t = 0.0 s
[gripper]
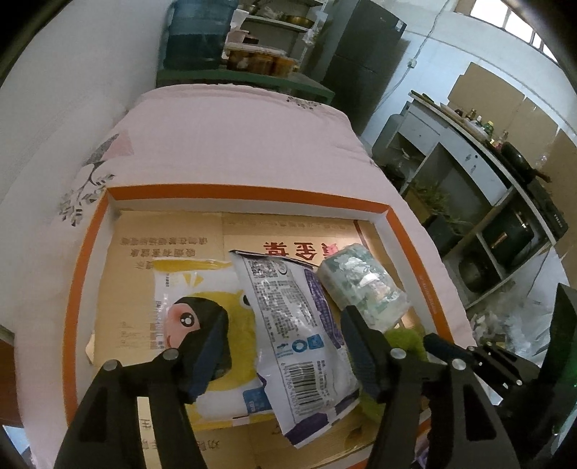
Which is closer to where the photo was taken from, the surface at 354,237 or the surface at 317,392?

The surface at 317,392.

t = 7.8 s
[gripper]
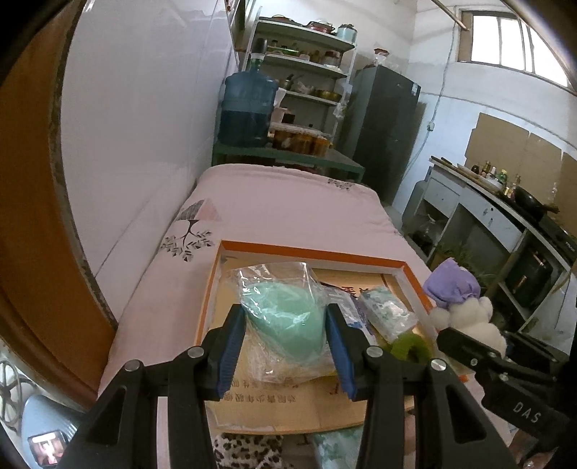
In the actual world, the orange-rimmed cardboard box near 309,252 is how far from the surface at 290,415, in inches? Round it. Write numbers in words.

Eight inches.

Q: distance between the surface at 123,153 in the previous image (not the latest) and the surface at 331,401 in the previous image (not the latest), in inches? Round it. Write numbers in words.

Fourteen inches.

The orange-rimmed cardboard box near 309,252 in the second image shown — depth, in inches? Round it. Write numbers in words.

Twelve inches.

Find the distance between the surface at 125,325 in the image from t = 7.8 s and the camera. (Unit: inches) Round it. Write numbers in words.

Seven inches.

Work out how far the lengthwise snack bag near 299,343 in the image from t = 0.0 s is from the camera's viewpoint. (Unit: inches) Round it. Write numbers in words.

Four inches.

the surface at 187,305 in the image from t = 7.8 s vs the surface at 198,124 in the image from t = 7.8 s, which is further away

The surface at 198,124 in the image from t = 7.8 s.

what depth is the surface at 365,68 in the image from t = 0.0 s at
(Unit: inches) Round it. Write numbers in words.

Fifty-seven inches.

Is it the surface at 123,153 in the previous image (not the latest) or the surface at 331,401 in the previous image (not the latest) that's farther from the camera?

The surface at 123,153 in the previous image (not the latest).

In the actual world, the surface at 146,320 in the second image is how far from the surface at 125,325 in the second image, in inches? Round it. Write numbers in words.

One inch.

